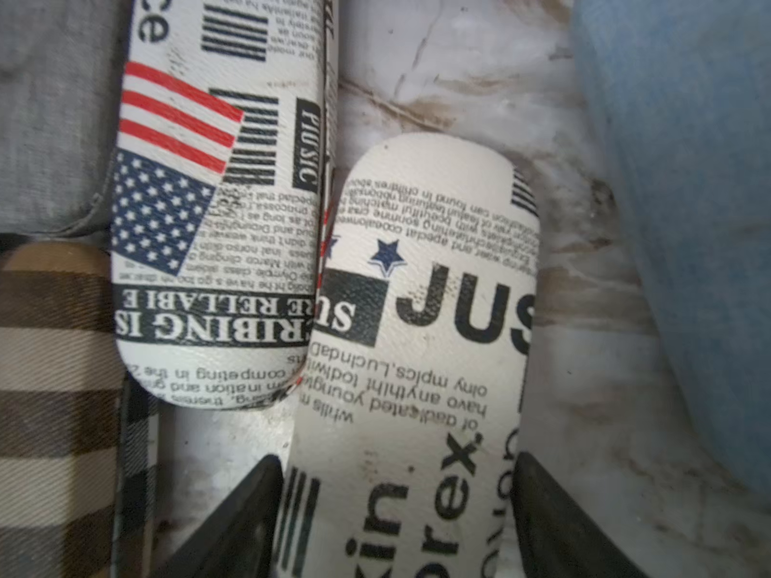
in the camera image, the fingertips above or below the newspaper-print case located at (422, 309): Below.
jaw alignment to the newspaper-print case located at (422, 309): Right: 6mm / up: 47mm.
